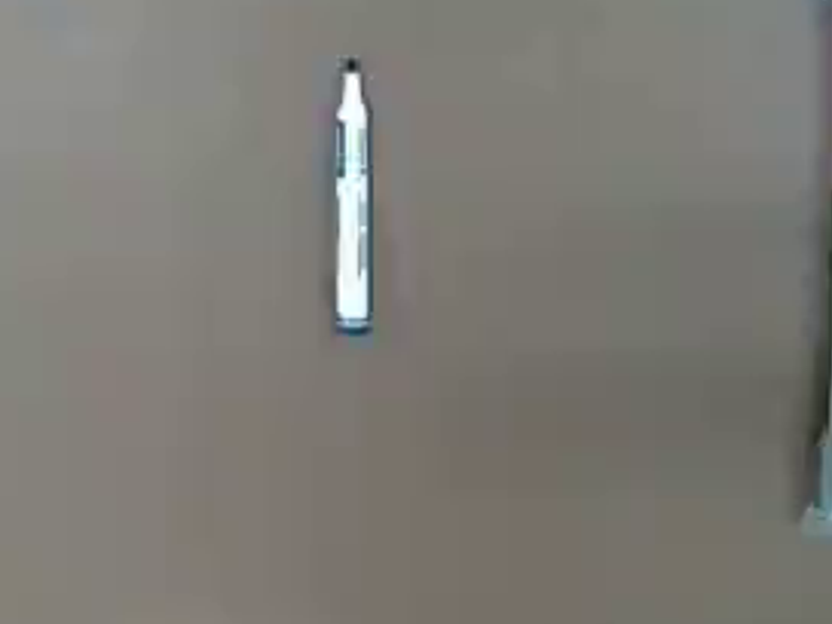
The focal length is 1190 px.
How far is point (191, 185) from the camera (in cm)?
60.6
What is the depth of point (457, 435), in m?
0.614
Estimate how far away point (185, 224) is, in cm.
60.9
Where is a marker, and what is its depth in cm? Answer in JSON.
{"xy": [356, 120], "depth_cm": 59.6}
